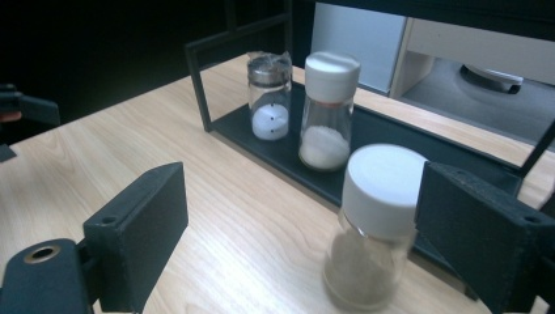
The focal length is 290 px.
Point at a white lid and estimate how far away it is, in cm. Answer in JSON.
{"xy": [375, 229], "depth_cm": 18.1}
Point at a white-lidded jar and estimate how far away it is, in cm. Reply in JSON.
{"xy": [327, 110], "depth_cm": 30.6}
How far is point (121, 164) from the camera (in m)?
0.407
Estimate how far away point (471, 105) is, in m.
1.772
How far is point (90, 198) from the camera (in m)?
0.359
